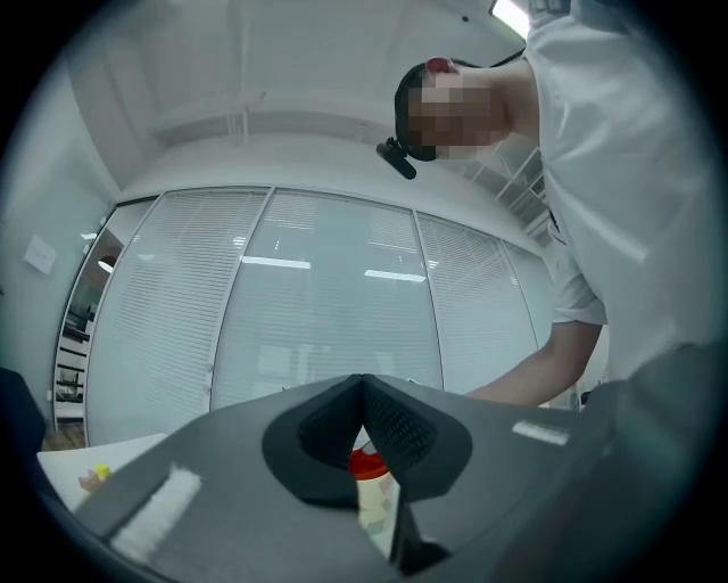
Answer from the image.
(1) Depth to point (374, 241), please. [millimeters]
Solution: Looks like 1057 mm.
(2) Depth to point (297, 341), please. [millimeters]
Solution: Looks like 723 mm.
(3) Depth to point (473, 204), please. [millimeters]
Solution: Looks like 1680 mm.
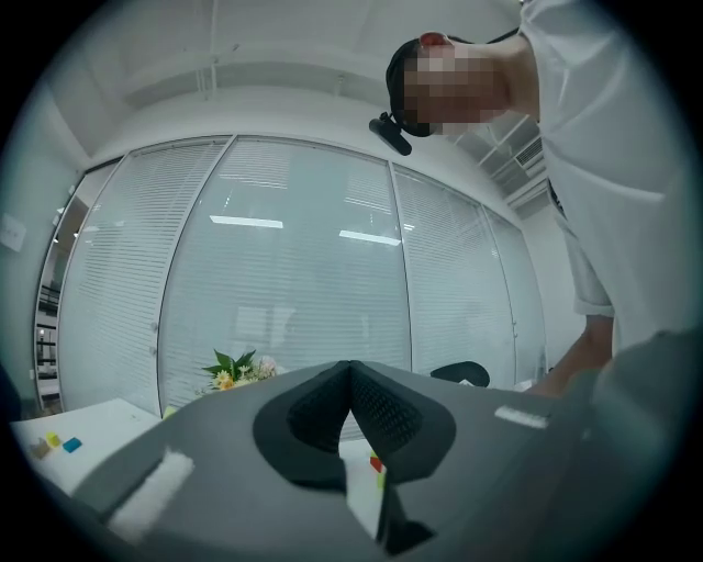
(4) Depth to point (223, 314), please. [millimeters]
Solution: Looks like 533 mm.
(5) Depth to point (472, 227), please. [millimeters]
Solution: Looks like 1153 mm.
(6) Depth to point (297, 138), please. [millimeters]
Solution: Looks like 851 mm.
